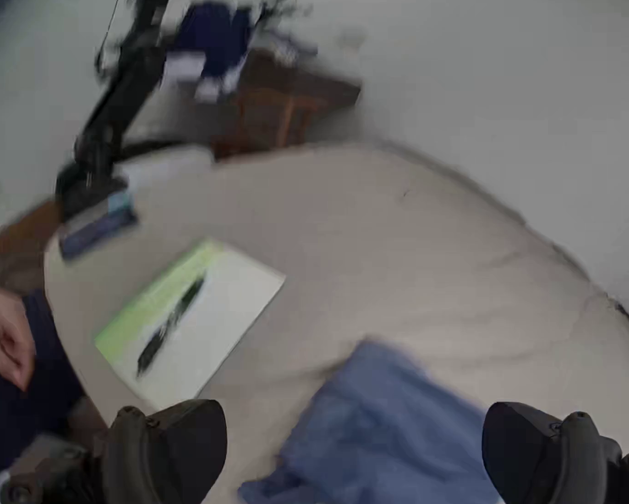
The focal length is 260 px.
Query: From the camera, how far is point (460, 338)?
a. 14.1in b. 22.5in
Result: a. 14.1in
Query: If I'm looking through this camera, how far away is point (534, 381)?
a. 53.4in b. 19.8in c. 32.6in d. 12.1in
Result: d. 12.1in
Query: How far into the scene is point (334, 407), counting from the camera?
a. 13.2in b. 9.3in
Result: b. 9.3in
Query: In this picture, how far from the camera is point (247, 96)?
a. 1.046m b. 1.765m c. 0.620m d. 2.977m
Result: a. 1.046m
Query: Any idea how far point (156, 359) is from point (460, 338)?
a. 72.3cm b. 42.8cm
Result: b. 42.8cm
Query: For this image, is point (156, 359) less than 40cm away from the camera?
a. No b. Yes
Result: b. Yes
